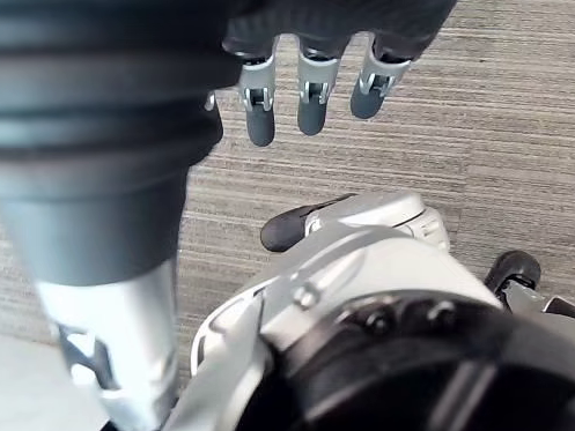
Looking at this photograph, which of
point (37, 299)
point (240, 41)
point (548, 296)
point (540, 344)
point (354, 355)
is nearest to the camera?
point (240, 41)

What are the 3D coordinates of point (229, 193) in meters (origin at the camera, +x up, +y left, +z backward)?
(0.041, 0.110, -0.655)

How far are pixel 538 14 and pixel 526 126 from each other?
0.175 metres

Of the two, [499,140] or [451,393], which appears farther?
[499,140]

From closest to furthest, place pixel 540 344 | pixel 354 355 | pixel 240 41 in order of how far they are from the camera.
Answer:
1. pixel 240 41
2. pixel 540 344
3. pixel 354 355

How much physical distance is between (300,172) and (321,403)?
0.538 m

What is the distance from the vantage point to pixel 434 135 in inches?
23.24

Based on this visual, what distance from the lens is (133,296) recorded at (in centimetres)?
6.0

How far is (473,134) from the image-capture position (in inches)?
22.85

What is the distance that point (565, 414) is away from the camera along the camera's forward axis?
0.288ft

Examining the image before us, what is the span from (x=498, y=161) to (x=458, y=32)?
218 mm

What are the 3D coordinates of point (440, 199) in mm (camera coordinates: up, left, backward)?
(26, -246, -588)

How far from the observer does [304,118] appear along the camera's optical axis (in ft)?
0.621

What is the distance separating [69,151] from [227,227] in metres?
0.616

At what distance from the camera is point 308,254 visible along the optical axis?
16.9 centimetres

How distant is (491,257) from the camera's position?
57.5 cm

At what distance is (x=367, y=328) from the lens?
132mm

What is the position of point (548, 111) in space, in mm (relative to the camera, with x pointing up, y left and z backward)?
(159, -398, -563)

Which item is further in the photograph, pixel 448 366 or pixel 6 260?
pixel 6 260

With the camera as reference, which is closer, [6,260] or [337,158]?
[337,158]

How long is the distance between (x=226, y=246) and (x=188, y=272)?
0.094 meters

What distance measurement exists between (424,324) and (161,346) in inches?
3.97

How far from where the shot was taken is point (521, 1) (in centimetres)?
57.1
